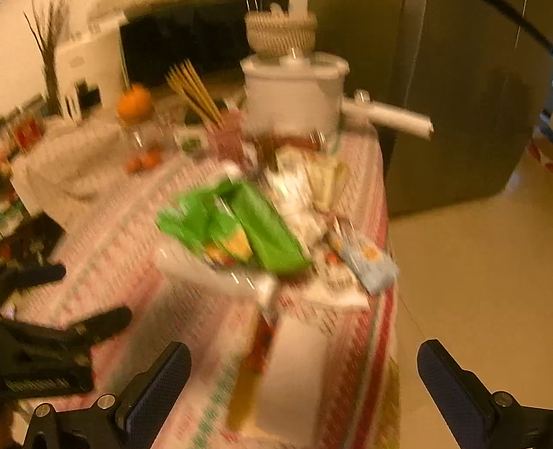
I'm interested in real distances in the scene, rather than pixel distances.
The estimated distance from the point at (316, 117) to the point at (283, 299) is 15.3 inches.
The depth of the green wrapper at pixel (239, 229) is 9.7 inches.
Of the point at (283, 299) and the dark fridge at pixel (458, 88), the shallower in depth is the point at (283, 299).
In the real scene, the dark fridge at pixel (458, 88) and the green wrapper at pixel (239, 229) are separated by 26.4 inches, point to point.
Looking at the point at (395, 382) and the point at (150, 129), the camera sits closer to the point at (395, 382).
